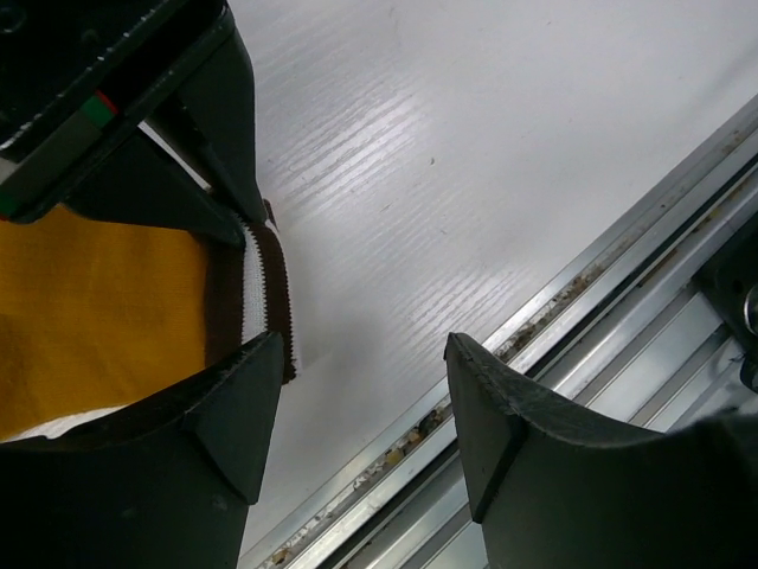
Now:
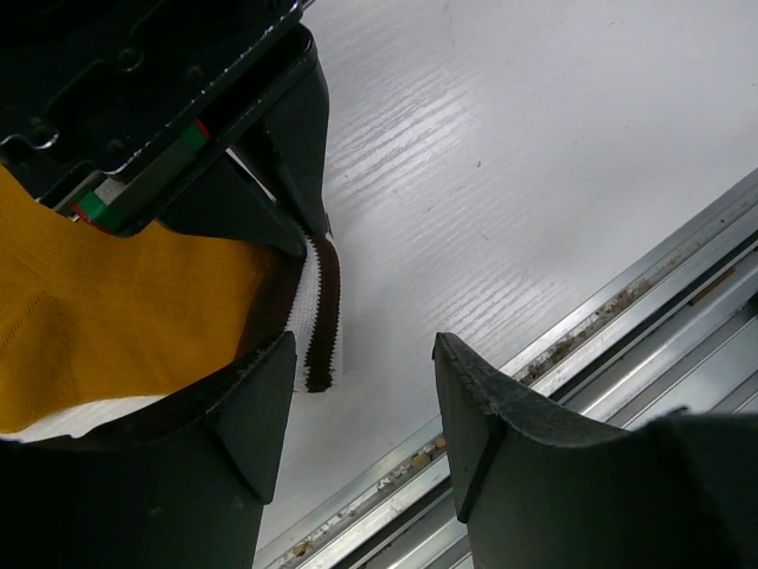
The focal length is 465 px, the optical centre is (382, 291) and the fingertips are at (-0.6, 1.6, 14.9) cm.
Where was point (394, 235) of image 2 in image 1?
[355, 234]
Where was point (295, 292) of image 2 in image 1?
[242, 285]
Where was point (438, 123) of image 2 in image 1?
[391, 123]
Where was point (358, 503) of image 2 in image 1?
[335, 504]
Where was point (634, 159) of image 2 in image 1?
[578, 150]
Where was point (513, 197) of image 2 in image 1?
[467, 191]
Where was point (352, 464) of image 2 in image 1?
[326, 463]
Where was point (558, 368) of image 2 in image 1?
[521, 355]
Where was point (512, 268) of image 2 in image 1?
[470, 260]
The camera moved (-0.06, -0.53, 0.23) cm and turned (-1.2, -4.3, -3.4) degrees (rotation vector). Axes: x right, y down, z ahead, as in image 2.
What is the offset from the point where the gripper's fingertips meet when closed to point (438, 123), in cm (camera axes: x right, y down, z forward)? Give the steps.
Same point in image 1: (391, 123)
Lens distortion: small
Without the rotation = (391, 123) rotated by (1.2, 4.3, 3.4) degrees = (437, 113)
Disparity in y = 113 - 123 = -10 px
Pixels from centre = 113 - 291 = -178 px
Depth = (focal length * move down - pixels from centre * move ahead) / disparity = (465 * (-0.53) - (-178) * 0.23) / (-10) = (-246.45 - (-40.94)) / (-10) = -205.51 / (-10) = 20.6 cm
Right of the camera = (x - centre x) * depth / focal length = (438 - 382) * 20.6 / 465 = 2.5 cm
Down from the camera = (y - centre y) * depth / focal length = (123 - 291) * 20.6 / 465 = -7.4 cm
Offset = (right, down, depth) - fingertips = (2.5, -7.4, 20.6) - (-0.6, 1.6, 14.9) = (3.1, -9.0, 5.7) cm
Is that point where the fingertips would close? no
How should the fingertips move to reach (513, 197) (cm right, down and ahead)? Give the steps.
Same point in image 1: (467, 191)
Lens distortion: small, but the point shifts too little to triangulate reliably
Depth by eye: about 20.2 cm
Right of the camera = (x - centre x) * depth / focal length = (513 - 382) * 20.2 / 465 = 5.7 cm
Down from the camera = (y - centre y) * depth / focal length = (197 - 291) * 20.2 / 465 = -4.1 cm
Offset = (right, down, depth) - fingertips = (5.7, -4.1, 20.2) - (-0.6, 1.6, 14.9) = (6.3, -5.7, 5.3) cm
Is that point where the fingertips would close? no
